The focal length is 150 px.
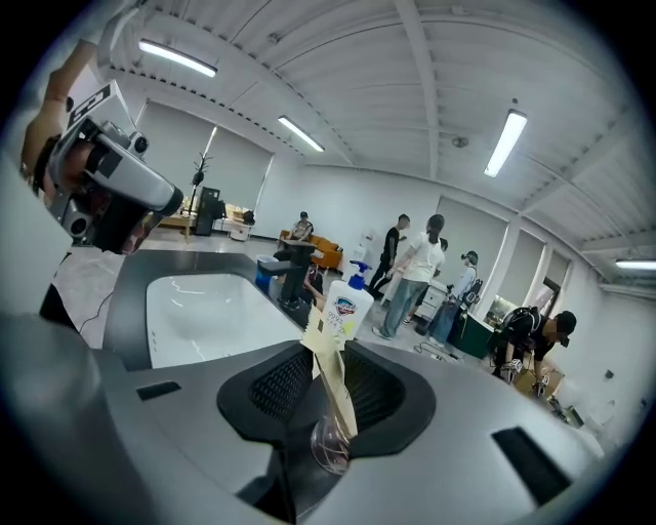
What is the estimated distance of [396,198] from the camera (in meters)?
3.057

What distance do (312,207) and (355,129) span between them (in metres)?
2.300

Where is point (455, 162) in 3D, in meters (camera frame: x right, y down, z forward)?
(2.170, -1.750, 1.911)

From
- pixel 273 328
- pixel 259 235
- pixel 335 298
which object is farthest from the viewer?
pixel 259 235

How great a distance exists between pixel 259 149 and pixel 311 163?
1.504m

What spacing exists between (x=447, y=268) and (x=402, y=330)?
1.653 m

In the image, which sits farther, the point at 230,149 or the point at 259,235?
the point at 259,235

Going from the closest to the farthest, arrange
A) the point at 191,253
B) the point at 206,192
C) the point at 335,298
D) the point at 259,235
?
the point at 335,298 → the point at 191,253 → the point at 206,192 → the point at 259,235

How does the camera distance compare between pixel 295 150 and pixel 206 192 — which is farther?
pixel 295 150

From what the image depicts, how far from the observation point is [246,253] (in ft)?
9.431

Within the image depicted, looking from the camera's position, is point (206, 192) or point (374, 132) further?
point (206, 192)

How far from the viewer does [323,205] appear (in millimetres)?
3981

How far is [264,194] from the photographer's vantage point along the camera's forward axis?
398.7 cm

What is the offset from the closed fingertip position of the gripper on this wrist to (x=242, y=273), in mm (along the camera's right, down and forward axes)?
(-308, -20, 410)

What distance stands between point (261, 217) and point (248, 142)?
6.858ft

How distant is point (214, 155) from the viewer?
8.471ft

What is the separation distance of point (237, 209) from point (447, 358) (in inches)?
209.26

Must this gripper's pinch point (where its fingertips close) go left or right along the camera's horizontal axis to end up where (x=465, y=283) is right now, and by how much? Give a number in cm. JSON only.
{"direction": "right", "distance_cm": 188.3}

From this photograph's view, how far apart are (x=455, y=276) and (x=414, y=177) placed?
2224 millimetres

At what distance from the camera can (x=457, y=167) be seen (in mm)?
2002

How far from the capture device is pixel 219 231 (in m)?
3.445

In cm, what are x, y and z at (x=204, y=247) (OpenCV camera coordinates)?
(-232.0, -31.1, 240.2)

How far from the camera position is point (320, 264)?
3483 mm

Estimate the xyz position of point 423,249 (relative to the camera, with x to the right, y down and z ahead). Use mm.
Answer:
(1008, -156, 1489)

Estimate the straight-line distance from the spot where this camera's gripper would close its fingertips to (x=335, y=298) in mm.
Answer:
180

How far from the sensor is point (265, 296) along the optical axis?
42.8 cm

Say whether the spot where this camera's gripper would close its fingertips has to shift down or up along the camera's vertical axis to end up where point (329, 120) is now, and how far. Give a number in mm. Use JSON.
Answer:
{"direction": "up", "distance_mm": 2651}
